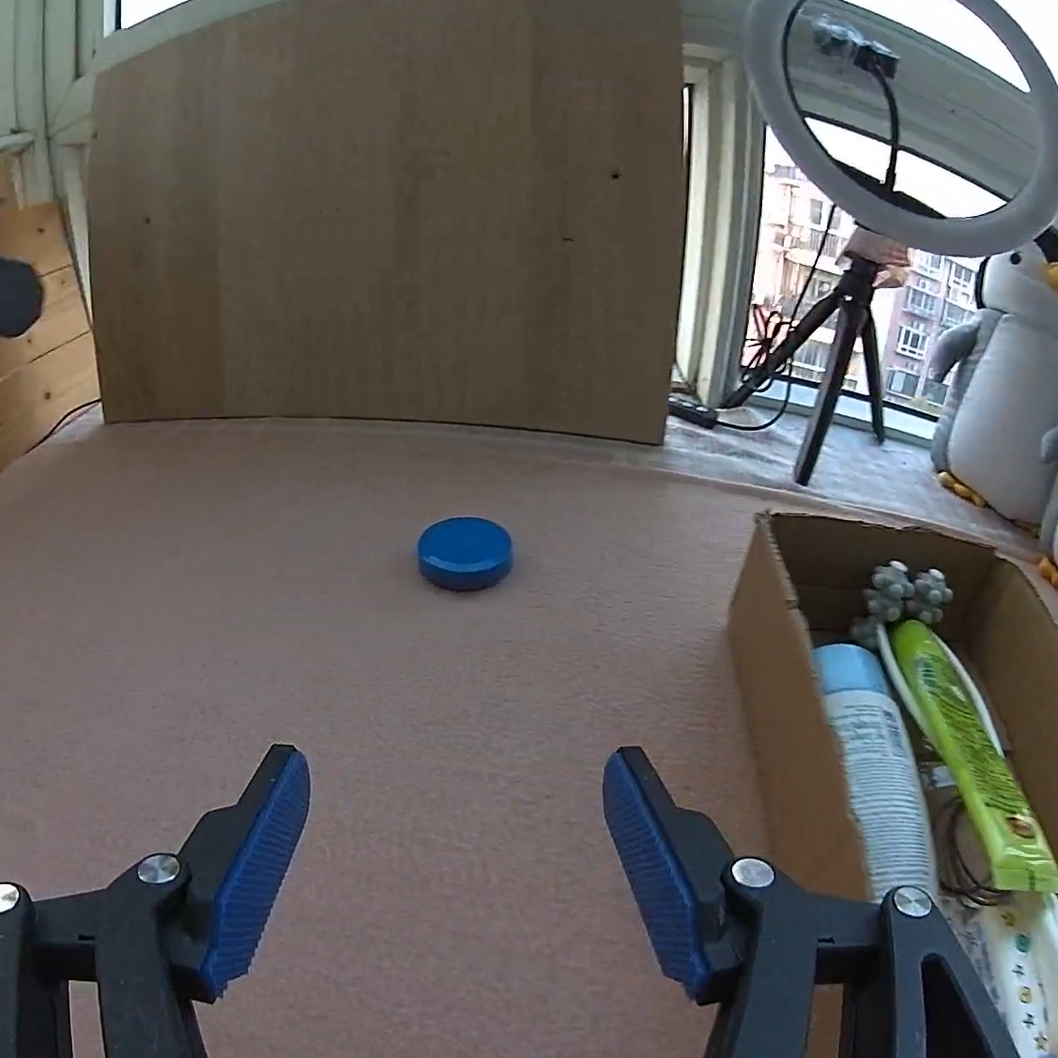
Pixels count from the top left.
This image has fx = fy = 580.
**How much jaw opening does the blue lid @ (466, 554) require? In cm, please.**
Around 4.8 centimetres across.

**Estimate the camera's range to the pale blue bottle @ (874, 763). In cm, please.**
Close to 15.5 centimetres.

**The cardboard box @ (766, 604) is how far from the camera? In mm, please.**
That's 206 millimetres.

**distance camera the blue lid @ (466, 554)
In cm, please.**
It's 29.3 centimetres away.

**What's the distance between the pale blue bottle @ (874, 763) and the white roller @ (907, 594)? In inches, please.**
My estimate is 4.1 inches.

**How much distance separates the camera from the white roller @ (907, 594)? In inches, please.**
8.2 inches or so.

